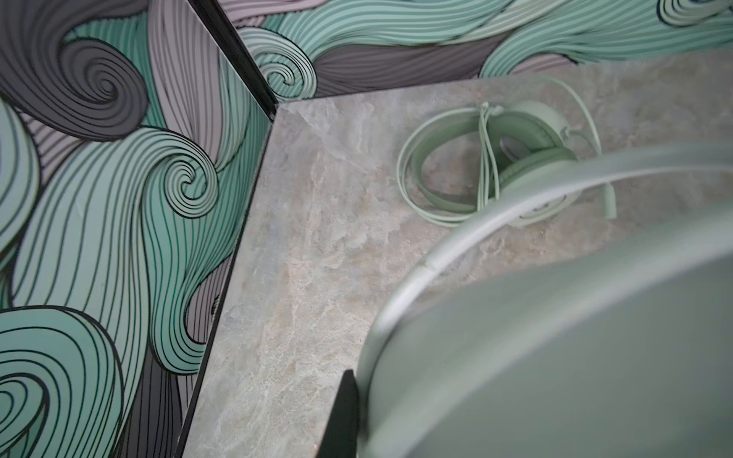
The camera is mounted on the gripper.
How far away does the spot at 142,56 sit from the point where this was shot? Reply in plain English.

It's about 35.5 cm away.

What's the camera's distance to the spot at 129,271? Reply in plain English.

Somewhere near 34.9 cm.

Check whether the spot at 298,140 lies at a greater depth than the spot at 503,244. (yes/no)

Yes

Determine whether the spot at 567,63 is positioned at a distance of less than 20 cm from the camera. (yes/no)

No

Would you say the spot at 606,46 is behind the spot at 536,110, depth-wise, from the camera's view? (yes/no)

Yes

